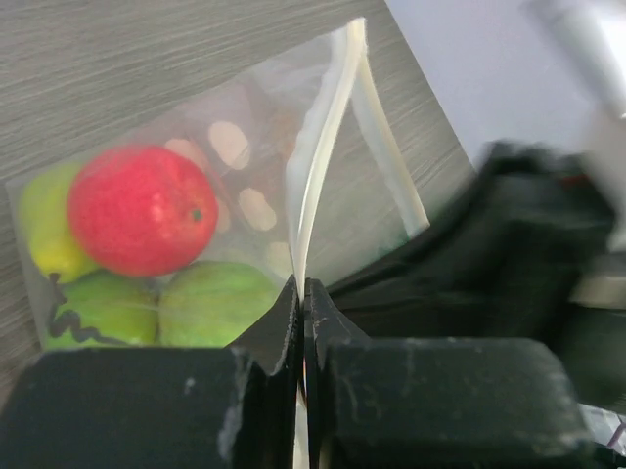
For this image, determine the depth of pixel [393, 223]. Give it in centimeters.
About 48.6cm.

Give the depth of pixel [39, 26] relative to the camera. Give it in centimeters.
About 30.7cm.

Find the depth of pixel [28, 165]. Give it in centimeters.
About 28.5cm.

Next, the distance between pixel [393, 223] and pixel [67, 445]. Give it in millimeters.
About 473mm.

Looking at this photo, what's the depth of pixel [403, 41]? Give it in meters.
About 0.572m.

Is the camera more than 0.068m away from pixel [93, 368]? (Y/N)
N.

